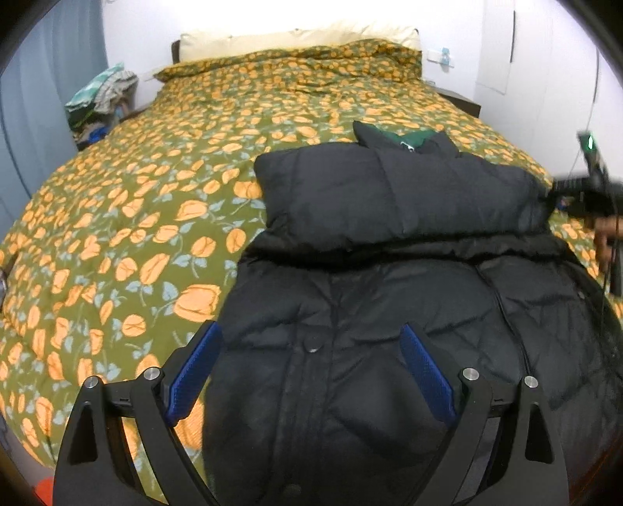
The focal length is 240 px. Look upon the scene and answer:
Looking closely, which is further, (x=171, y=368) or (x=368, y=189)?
(x=368, y=189)

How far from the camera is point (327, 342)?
17.0 cm

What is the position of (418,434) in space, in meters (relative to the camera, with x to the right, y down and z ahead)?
(0.072, 0.116, 0.114)

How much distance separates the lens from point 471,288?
0.193 m

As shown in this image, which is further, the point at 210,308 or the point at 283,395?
the point at 210,308

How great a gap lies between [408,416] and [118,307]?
28.5 centimetres

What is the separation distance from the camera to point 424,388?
0.077 meters

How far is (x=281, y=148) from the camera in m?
0.406

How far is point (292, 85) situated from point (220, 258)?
102.6 centimetres

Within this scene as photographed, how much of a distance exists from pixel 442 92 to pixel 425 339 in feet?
5.676

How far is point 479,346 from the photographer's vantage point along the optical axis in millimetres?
151

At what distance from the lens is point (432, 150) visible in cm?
36.7

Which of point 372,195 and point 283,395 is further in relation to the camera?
point 372,195

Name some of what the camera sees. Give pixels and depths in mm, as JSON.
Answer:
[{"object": "black quilted puffer jacket", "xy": [389, 311], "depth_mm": 185}, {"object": "floral bed", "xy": [136, 233], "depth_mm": 269}]

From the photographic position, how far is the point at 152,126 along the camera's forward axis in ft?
2.219

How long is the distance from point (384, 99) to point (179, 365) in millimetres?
988

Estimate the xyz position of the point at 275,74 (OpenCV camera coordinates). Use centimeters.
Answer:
(-16.9, -91.9, 92.7)

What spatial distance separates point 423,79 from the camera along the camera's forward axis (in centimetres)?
124.0
